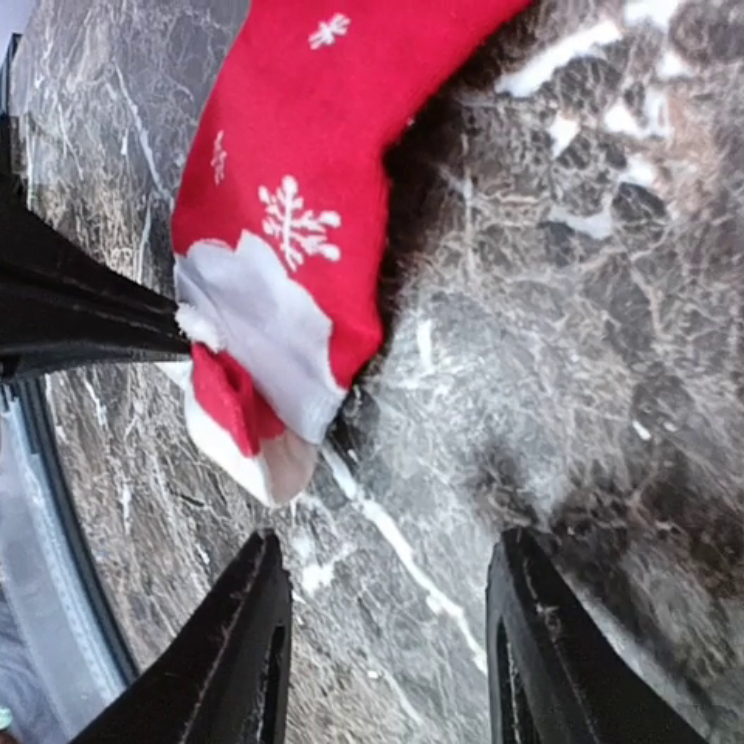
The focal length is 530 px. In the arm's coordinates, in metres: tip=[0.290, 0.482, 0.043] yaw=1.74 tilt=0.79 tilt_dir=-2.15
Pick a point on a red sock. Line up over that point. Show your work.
Red sock: at (324, 81)
Where the gripper would land: (478, 511)
Error right in the image ≈ -0.028 m
Error up in the image ≈ 0.088 m
Image right, in the arm's axes = (cos(yaw), sin(yaw)) = (cos(1.74), sin(1.74)) = (-0.168, 0.986)
Image up, in the arm's axes = (-sin(yaw), cos(yaw)) = (-0.986, -0.168)
Move = error right · image right + error up · image up = -0.028 · (-0.168, 0.986) + 0.088 · (-0.986, -0.168) = (-0.082, -0.042) m
Target = tip + move = (0.290, 0.482) + (-0.082, -0.042) = (0.208, 0.440) m
Length of the move = √((-0.082)² + (-0.042)²) = 0.092 m
Already lined up (within 0.02 m)? 0.092 ≥ 0.02, so no
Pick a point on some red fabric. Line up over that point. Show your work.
Red fabric: at (310, 115)
Where the gripper would land: (478, 511)
Error right in the image ≈ -0.031 m
Error up in the image ≈ 0.080 m
Image right, in the arm's axes = (cos(yaw), sin(yaw)) = (cos(1.74), sin(1.74)) = (-0.168, 0.986)
Image up, in the arm's axes = (-sin(yaw), cos(yaw)) = (-0.986, -0.168)
Move = error right · image right + error up · image up = -0.031 · (-0.168, 0.986) + 0.080 · (-0.986, -0.168) = (-0.074, -0.044) m
Target = tip + move = (0.290, 0.482) + (-0.074, -0.044) = (0.216, 0.438) m
Length of the move = √((-0.074)² + (-0.044)²) = 0.086 m
Already lined up (within 0.02 m)? 0.086 ≥ 0.02, so no
